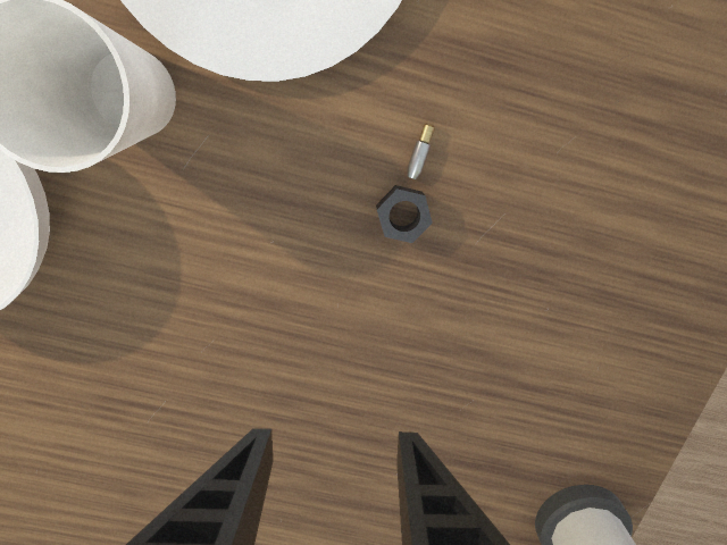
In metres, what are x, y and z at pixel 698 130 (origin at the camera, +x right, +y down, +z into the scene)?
(0.258, -0.110, 0.377)

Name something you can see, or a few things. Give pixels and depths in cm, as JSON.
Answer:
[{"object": "plug", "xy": [420, 152], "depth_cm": 37.0}, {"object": "cup", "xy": [74, 87], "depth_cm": 34.4}, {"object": "nut", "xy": [410, 228], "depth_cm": 38.5}]

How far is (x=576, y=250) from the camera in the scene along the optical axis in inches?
16.04

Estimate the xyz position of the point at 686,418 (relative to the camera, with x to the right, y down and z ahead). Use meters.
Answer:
(0.304, 0.137, 0.460)

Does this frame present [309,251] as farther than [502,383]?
No

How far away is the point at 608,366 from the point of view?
1.451ft

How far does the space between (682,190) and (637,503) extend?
31.5 centimetres

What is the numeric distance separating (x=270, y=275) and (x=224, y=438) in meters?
0.173

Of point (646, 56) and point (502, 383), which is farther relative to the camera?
point (502, 383)

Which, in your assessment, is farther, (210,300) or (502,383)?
(502,383)

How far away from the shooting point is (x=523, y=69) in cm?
36.3

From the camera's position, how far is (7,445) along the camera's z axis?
46.5cm

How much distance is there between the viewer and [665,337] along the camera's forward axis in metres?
0.433

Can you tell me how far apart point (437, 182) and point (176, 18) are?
0.221 meters

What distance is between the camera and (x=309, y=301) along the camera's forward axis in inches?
16.55

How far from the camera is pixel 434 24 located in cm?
35.3

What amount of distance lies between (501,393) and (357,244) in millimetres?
194

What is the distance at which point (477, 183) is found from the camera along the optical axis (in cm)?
38.9
